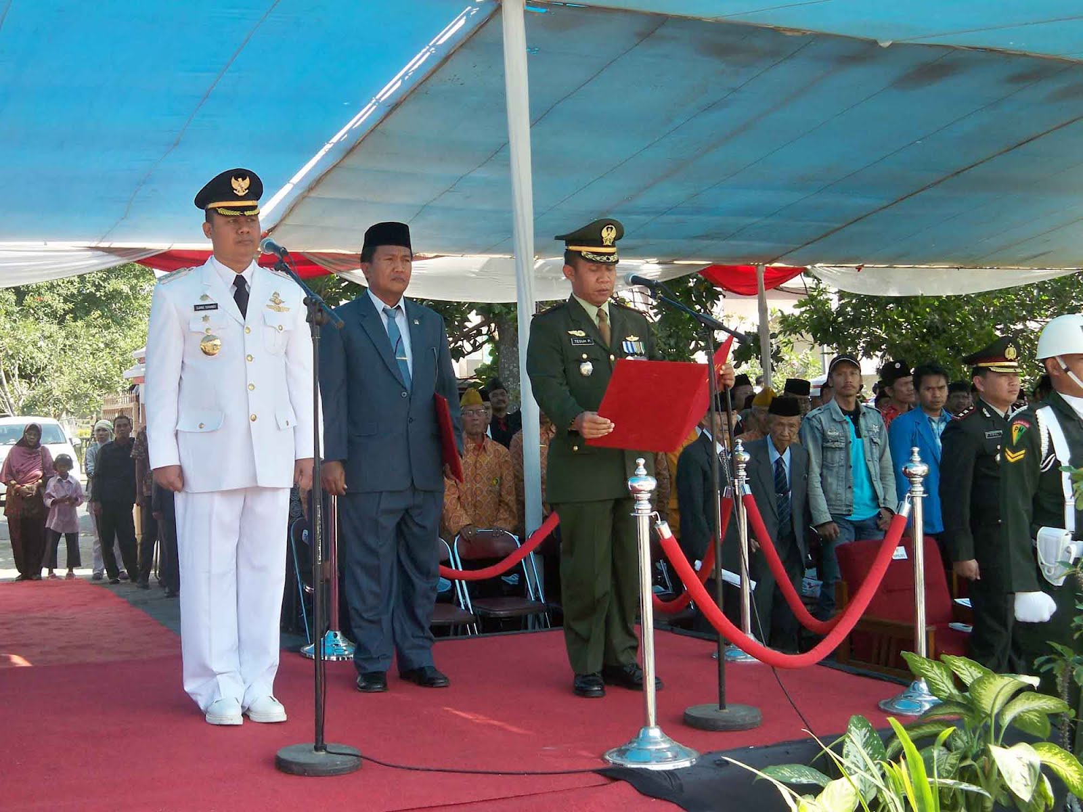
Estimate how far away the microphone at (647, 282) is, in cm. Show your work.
Edges: (627, 278), (662, 286)
Real size across the view ~ 12.6 cm
Apparent size = sqrt((662 - 627)**2 + (286 - 278)**2) = 36 px
Focal length ~ 1180 px
Distance = focal length * real size / apparent size = 1180 * 12.6 / 36 = 413.0 cm
